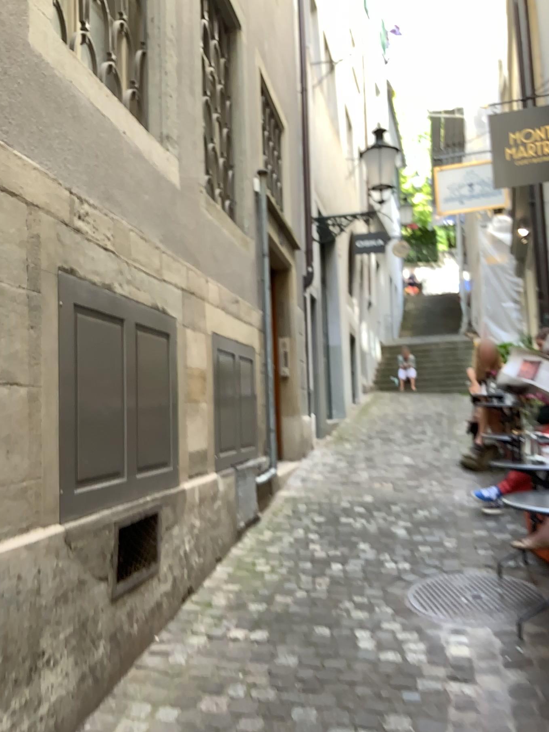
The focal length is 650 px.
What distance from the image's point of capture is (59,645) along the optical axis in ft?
6.97

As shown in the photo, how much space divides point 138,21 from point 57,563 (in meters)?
2.88

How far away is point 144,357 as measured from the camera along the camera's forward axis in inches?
117

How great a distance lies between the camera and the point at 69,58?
2469mm

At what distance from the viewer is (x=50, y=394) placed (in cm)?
219

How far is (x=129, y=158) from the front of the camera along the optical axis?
2957 mm

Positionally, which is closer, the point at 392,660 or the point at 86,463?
the point at 86,463

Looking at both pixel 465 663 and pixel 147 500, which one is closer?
pixel 465 663

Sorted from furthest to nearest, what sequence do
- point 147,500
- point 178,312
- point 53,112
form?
point 178,312 → point 147,500 → point 53,112

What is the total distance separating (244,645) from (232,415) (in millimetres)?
1847

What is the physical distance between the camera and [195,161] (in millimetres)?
3962

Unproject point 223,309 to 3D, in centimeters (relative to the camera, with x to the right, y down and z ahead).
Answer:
(-34, -38, 435)

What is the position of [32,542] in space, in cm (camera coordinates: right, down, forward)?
(-74, 54, 201)

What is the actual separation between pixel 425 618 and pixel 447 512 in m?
1.95

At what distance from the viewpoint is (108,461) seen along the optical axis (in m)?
2.58

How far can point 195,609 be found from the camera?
3.20 meters

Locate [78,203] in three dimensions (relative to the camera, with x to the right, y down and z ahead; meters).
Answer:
(-0.74, -0.61, 2.45)

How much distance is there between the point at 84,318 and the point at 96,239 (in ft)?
1.14

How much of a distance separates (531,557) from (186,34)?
3.69m

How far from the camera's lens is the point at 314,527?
4.66 m

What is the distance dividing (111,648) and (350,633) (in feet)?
3.49

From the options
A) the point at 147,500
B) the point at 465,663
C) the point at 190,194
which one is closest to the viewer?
the point at 465,663

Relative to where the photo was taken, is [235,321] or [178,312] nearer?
[178,312]
